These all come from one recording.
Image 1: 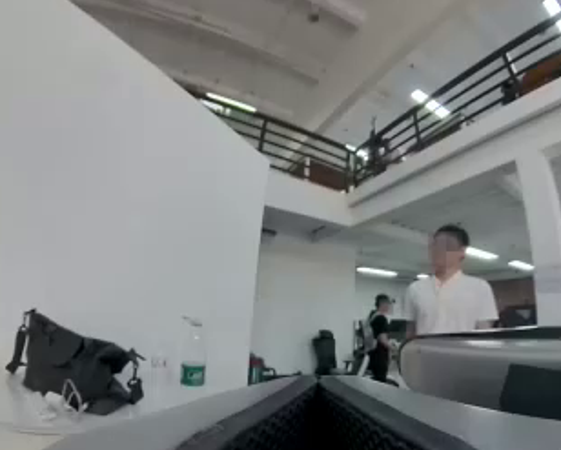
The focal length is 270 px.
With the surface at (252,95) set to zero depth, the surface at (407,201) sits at -3.23 m.
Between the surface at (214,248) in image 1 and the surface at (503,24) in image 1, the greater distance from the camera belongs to the surface at (503,24) in image 1.
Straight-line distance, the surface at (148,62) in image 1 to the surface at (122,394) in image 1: 1.75 m.
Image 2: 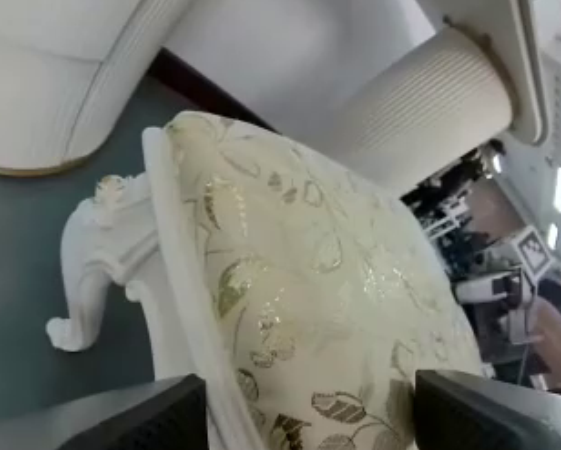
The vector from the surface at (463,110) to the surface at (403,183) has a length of 0.22 m.
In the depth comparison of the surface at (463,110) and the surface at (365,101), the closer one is the surface at (463,110).
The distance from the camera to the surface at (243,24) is 0.73 m.
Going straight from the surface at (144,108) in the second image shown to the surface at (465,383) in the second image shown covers 0.87 m.
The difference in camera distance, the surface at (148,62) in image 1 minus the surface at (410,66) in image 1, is -2.28 m.
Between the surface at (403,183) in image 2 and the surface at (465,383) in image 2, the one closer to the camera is the surface at (465,383) in image 2.
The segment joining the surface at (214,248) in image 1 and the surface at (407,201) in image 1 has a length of 2.23 m.
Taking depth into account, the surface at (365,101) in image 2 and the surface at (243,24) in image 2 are 0.46 m apart.
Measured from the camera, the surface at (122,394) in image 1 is 0.74 m away.
